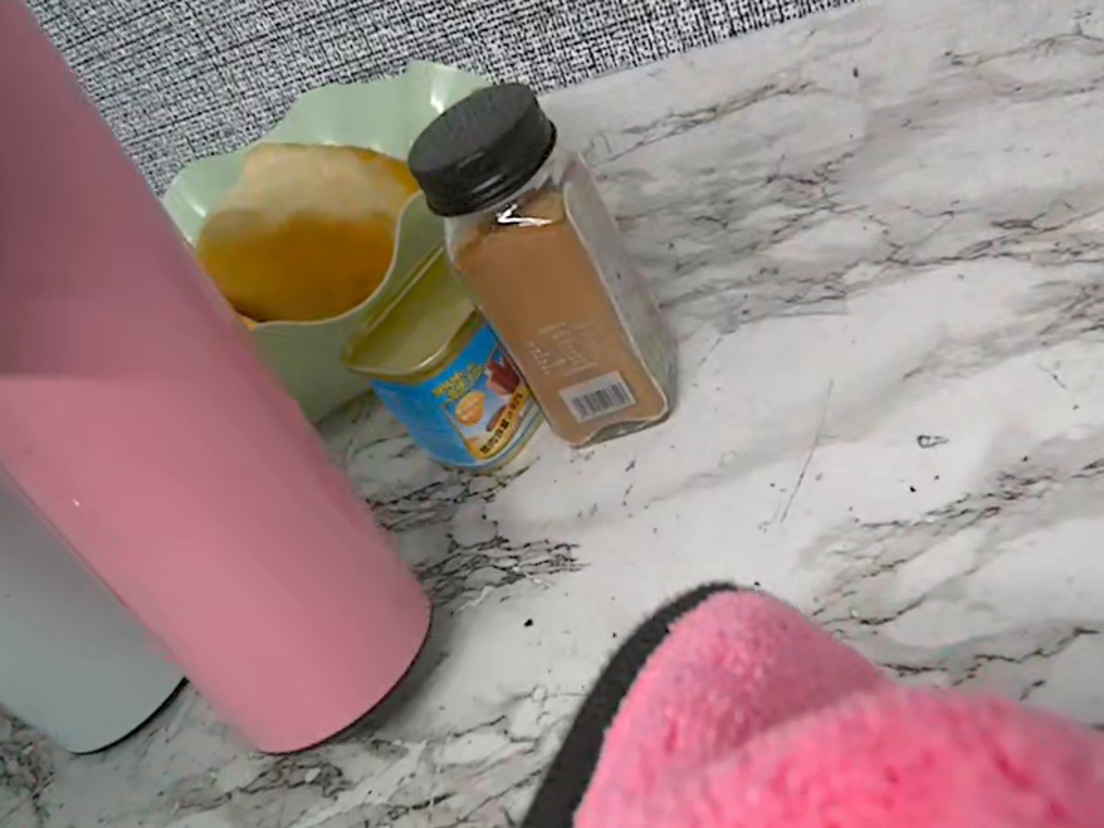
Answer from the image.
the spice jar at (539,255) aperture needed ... 4.7 cm
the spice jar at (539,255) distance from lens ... 29.7 cm
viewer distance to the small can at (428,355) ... 33.8 cm
